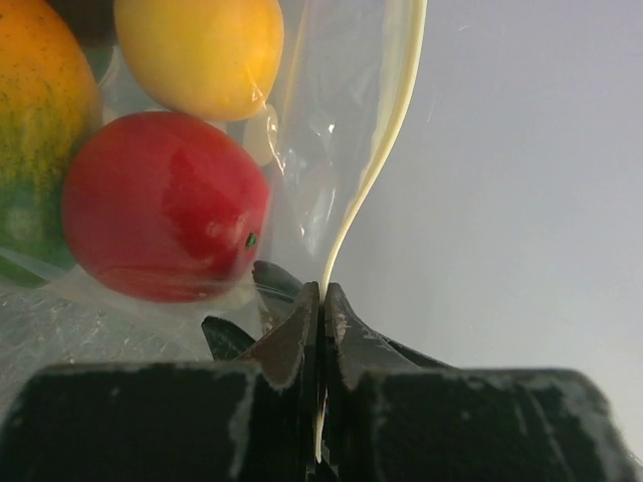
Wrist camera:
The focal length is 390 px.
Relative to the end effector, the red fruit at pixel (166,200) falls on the left.
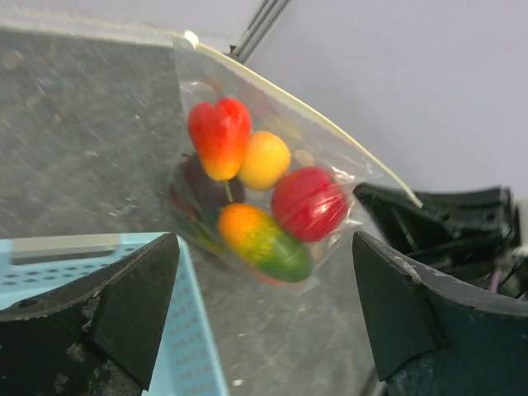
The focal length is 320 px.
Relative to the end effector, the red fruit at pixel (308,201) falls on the right.
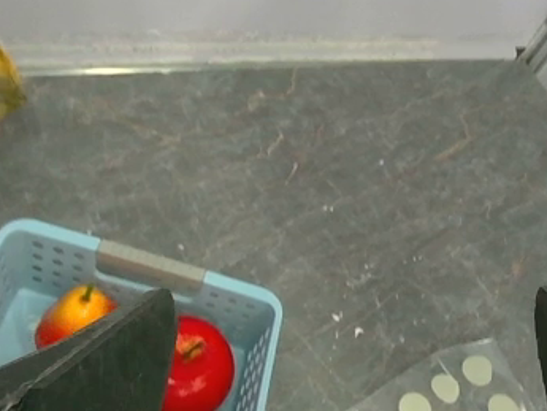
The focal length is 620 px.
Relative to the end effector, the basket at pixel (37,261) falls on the left.
